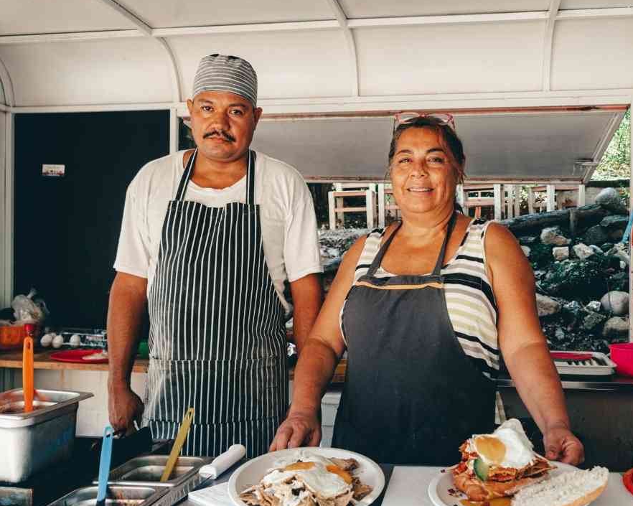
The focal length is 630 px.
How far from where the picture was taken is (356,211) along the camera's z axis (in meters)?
3.75

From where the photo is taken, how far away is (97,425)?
3.94 m

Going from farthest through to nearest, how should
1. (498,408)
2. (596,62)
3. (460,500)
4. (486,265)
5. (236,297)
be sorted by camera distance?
(596,62), (498,408), (236,297), (486,265), (460,500)

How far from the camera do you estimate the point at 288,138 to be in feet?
12.5

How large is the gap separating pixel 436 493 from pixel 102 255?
10.7 ft

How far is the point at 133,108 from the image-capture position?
3917 millimetres

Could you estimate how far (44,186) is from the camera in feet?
13.4

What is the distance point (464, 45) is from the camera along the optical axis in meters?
3.43

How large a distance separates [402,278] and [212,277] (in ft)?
2.22

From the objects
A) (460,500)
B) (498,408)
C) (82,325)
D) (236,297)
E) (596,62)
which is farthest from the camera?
(82,325)

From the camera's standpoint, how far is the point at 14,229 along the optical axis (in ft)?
13.5

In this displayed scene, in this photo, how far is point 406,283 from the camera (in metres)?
1.84

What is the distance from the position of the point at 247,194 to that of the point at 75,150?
2226 millimetres

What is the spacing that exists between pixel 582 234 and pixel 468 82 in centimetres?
106

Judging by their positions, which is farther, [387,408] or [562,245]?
[562,245]

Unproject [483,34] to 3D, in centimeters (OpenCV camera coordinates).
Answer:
(90, -118, 337)

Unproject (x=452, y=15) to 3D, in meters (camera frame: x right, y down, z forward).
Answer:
(0.70, -1.22, 3.21)

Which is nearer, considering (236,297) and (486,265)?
(486,265)

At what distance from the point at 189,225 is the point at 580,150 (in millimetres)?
2381

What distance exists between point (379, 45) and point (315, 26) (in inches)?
15.5

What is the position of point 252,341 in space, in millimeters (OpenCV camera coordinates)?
(-218, 303, 2167)

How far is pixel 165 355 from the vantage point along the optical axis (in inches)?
84.6
